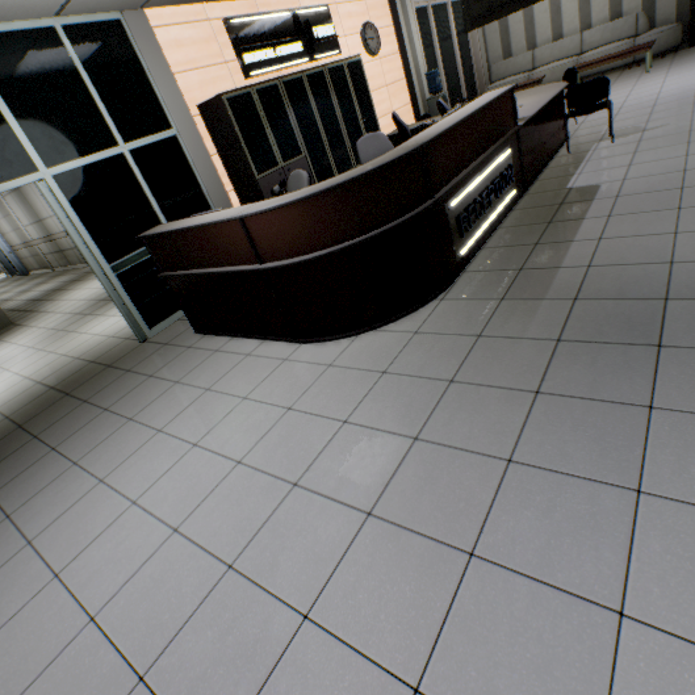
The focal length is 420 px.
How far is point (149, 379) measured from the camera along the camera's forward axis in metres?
4.15

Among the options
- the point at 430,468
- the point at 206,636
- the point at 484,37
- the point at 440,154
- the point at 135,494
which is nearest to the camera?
the point at 206,636

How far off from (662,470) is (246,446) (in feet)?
7.20

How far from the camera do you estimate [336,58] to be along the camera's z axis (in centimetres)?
739

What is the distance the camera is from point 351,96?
694 cm

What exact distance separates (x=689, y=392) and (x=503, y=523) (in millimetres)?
1117

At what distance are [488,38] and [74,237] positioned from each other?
13041 mm

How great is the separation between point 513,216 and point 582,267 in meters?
1.60

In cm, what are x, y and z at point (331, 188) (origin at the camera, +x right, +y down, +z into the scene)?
(-11, -109, 284)

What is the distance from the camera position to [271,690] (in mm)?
1538

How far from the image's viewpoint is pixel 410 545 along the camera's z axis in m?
1.82

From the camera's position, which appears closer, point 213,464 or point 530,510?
point 530,510

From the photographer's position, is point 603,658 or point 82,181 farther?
point 82,181

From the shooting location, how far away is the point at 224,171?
5.78 meters

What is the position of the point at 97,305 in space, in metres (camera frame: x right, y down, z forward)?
(-4.60, -0.78, 7.64)

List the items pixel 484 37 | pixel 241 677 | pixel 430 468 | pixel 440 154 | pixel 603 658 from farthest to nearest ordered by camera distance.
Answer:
pixel 484 37 > pixel 440 154 > pixel 430 468 > pixel 241 677 > pixel 603 658

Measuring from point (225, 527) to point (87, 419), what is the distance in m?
2.38

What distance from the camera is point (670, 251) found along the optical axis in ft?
9.96

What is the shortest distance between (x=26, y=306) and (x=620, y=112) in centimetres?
1304

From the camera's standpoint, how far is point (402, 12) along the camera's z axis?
8870 millimetres

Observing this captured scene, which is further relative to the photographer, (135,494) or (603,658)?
(135,494)

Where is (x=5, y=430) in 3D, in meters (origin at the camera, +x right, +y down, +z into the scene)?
(-3.47, 0.83, 4.24)

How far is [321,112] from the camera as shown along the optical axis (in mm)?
6412
